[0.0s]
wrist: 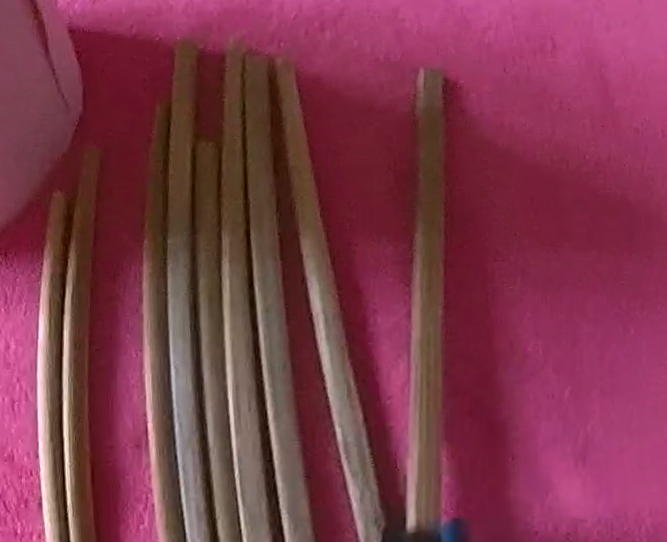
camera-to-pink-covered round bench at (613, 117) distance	18.0cm
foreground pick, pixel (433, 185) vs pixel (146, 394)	pixel (146, 394)
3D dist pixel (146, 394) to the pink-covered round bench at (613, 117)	15.9cm
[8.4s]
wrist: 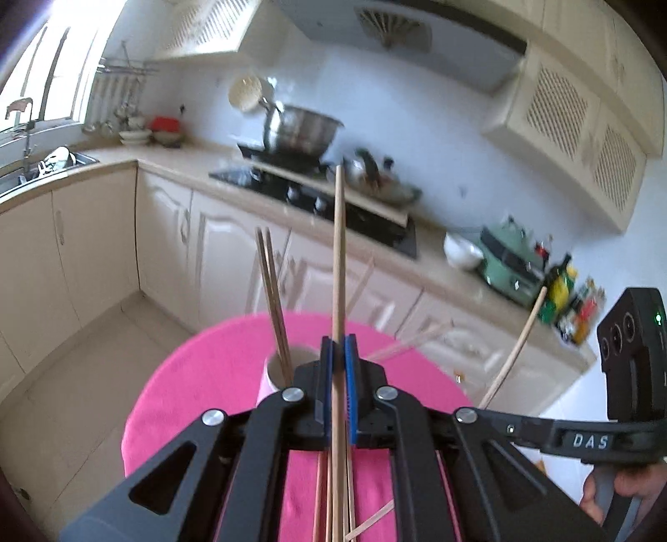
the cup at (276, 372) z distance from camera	25.3cm
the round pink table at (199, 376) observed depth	30.0cm
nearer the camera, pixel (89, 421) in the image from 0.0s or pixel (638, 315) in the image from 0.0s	pixel (89, 421) in the image from 0.0s
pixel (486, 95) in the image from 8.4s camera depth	77.7cm
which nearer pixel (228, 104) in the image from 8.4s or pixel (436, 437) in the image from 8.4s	pixel (436, 437) in the image from 8.4s
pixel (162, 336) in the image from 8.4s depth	102.2cm
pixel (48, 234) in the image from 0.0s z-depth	14.5cm
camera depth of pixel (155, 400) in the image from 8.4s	23.8cm
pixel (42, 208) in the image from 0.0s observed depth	14.8cm
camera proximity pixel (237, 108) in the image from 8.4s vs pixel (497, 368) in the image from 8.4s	pixel (497, 368) in the image from 8.4s
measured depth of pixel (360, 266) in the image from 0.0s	15.3cm
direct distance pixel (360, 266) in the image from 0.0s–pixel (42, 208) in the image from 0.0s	8.4cm
